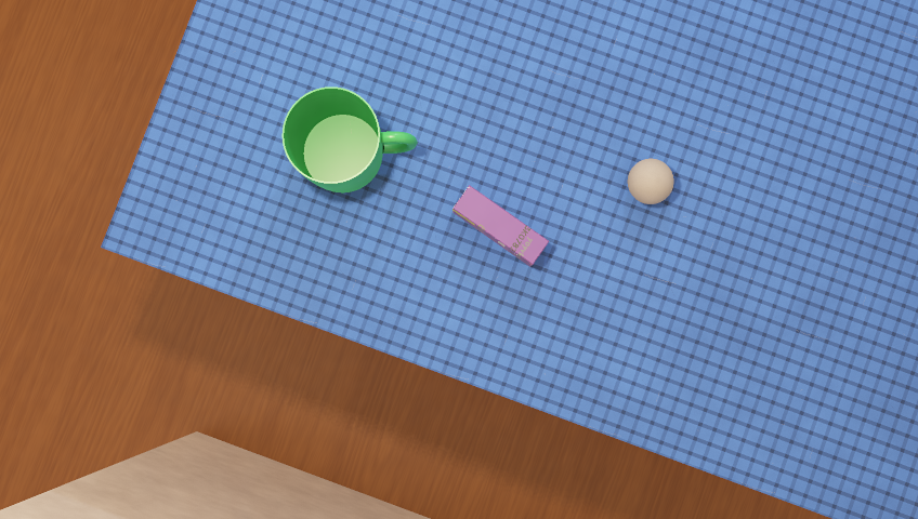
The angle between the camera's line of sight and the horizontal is 87 deg.
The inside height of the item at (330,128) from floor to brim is 10cm.
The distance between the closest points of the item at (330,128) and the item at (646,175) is 20cm.
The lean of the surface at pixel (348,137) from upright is 90 deg.
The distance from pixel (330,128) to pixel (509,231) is 20cm.
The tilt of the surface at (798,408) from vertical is 90 deg.
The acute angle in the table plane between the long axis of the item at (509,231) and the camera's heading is 57 deg.
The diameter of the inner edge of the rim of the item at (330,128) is 8cm.
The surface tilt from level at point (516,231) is 0 deg.
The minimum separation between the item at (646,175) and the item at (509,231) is 9cm.
